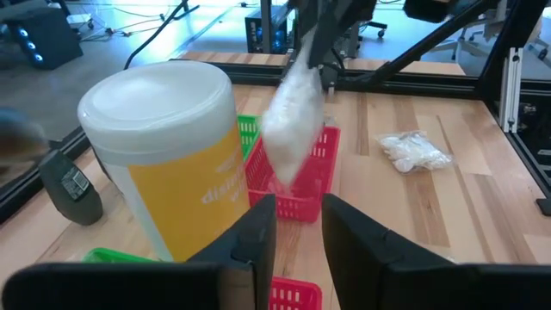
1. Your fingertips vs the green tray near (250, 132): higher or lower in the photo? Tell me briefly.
In the photo, the fingertips appear lower than the green tray near (250, 132).
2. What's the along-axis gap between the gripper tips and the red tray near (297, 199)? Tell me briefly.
Close to 19.4 cm.
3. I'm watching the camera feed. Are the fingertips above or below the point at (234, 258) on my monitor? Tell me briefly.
The fingertips appear above the point at (234, 258) in the picture.
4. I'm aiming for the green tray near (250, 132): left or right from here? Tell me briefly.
Left, as far as I can tell.
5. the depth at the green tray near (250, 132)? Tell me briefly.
Close to 45.7 cm.
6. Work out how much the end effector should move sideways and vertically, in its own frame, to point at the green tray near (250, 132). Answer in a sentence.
The gripper should go 5.6 cm left and 6.1 cm down.
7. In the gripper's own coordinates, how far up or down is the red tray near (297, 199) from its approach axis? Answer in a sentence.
The up/down offset of the red tray near (297, 199) from the tool axis, in gripper coordinates, is 10.2 cm down.
